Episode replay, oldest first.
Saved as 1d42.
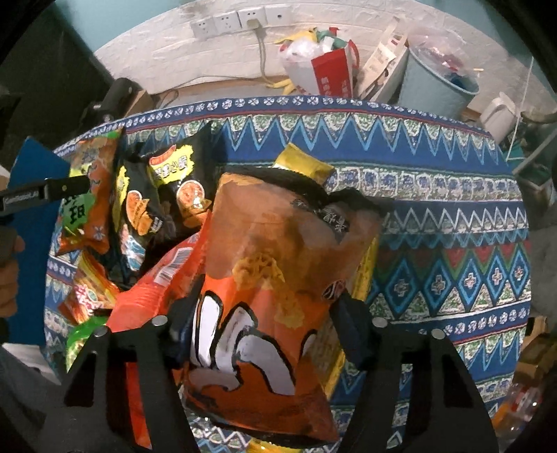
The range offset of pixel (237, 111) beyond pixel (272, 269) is 4.4 inches.
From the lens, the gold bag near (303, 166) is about 5.9 inches away.
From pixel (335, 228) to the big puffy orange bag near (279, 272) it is 1.0 inches.
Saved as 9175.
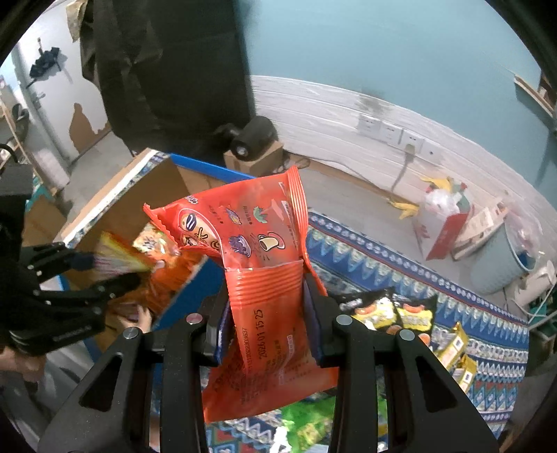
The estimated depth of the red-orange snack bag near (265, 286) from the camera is 3.5 inches.
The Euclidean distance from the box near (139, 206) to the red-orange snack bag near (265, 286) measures 13.7 inches.
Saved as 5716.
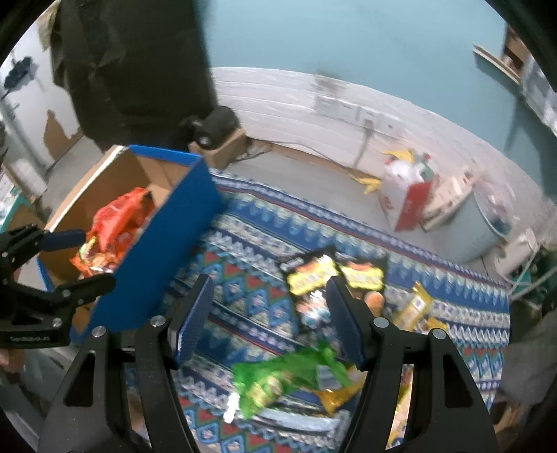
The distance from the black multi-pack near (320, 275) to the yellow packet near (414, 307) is 5.9 inches.
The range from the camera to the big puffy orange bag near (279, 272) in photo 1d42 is 3.0 inches.
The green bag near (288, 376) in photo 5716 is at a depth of 7.4 inches.
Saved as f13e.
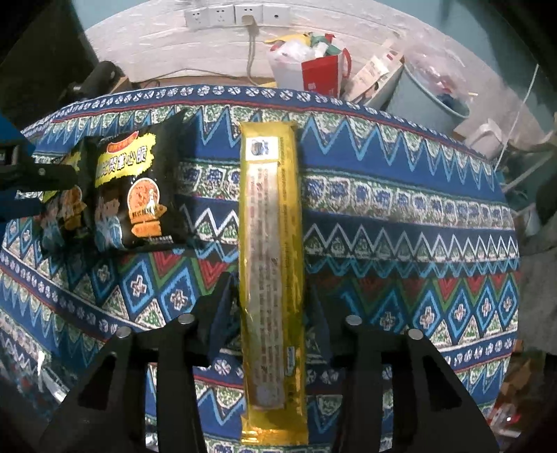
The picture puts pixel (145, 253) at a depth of 5.4 inches.
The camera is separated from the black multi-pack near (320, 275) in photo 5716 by 10.5 inches.
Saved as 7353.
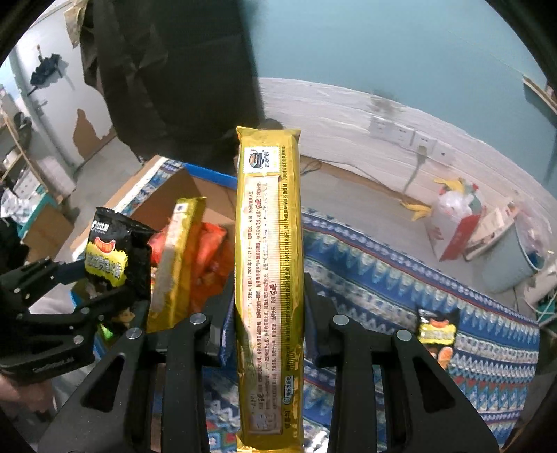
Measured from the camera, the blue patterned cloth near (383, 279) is 11.2 inches away.
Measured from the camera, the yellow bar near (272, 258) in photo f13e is 4.3 inches away.
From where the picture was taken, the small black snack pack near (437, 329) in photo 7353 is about 8.1 inches away.
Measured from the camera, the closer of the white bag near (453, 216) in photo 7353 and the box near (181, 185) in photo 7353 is the box.
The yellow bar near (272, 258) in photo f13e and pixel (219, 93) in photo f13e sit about 5.5 inches from each other.
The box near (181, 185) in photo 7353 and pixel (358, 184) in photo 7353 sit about 30.8 inches from each other.
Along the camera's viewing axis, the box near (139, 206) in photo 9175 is 13.4 inches out.
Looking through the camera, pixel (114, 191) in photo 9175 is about 19.1 inches away.
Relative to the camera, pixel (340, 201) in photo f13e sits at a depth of 5.7 inches.
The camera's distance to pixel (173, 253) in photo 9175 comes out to 10.7 inches.
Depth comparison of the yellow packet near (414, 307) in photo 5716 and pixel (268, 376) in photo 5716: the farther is the yellow packet near (414, 307) in photo 5716.
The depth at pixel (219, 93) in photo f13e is 5.9 inches.
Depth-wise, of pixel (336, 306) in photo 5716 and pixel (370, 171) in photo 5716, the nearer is pixel (336, 306) in photo 5716.
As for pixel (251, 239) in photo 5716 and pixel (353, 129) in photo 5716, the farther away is pixel (353, 129) in photo 5716.
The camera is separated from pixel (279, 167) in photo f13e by 4.7 inches.
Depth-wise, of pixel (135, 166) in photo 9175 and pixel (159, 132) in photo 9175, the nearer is pixel (135, 166) in photo 9175.
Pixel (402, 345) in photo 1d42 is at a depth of 2.4 inches.
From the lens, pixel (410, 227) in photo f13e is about 5.5 inches away.
